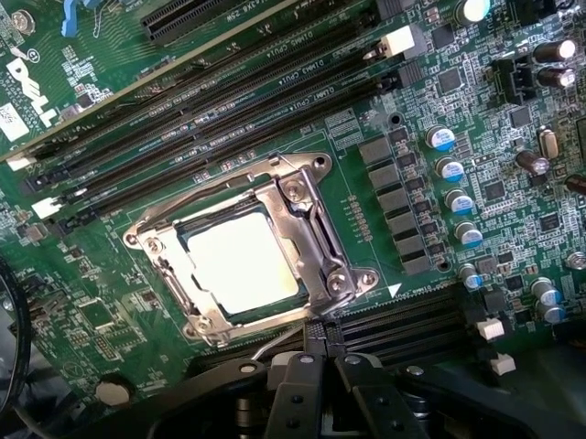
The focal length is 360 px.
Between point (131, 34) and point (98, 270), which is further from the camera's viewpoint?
point (98, 270)

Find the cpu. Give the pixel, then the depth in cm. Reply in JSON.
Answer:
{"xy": [244, 266], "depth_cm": 15.8}

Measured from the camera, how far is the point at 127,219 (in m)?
0.165

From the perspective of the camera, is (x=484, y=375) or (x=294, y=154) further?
(x=484, y=375)

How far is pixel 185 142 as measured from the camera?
145mm

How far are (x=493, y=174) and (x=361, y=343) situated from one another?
9.4cm

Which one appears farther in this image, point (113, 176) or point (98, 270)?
point (98, 270)

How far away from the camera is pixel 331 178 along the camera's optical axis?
0.479ft

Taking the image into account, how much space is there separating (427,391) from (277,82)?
111 mm

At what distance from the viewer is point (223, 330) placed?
0.571ft

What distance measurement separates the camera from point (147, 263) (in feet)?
0.569

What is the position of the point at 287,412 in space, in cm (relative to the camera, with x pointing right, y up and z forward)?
(-0.1, -4.1, 7.8)

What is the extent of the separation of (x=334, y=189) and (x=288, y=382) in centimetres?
8.1

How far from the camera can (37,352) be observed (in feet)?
0.750

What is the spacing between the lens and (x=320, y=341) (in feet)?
0.421

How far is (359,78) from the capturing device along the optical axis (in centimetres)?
12.8

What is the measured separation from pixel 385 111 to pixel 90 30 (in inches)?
4.56

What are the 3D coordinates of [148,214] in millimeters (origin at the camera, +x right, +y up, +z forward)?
(-65, 4, 162)
